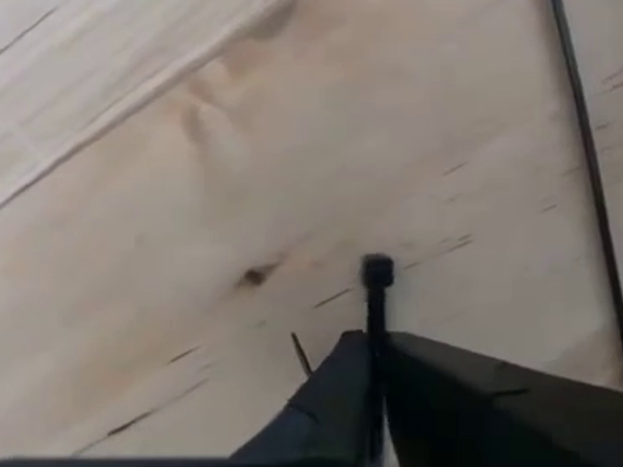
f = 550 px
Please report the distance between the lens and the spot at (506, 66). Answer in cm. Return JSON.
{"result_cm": 10.5}
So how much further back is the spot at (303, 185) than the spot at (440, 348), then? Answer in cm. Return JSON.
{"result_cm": 2.2}
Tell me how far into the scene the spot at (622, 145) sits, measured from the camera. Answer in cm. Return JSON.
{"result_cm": 10.5}
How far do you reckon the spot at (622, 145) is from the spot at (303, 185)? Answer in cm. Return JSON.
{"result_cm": 6.3}
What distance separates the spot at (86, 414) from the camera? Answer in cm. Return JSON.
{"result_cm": 11.2}
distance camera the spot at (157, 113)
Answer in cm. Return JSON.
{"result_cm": 10.7}
